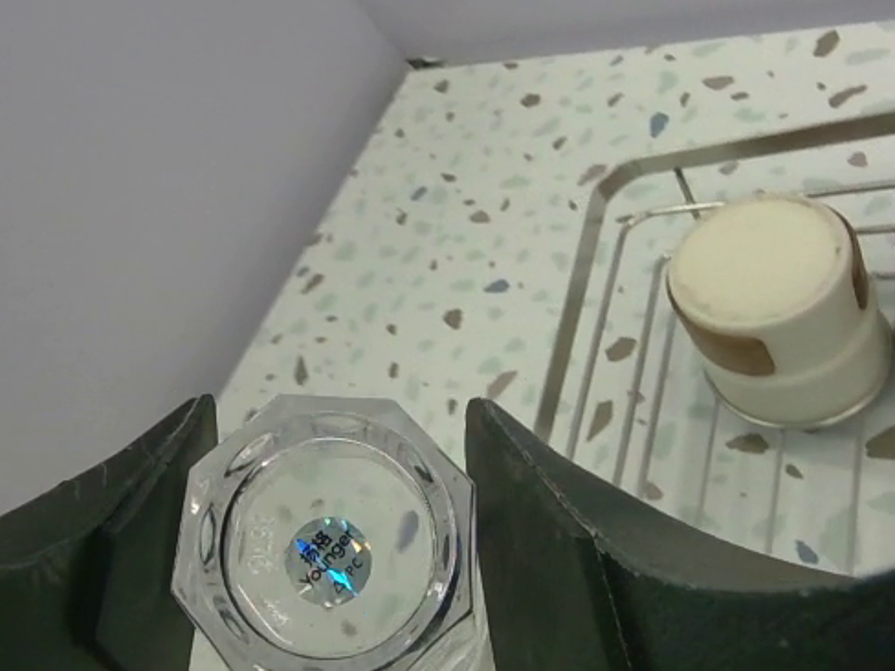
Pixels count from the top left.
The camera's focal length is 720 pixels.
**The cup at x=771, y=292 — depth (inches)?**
10.5 in or so.

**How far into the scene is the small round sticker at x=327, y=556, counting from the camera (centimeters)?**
The depth is 11.4 cm.

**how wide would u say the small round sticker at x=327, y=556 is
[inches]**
Around 0.5 in across.

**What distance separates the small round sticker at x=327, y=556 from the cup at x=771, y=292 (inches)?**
The distance is about 9.0 in.

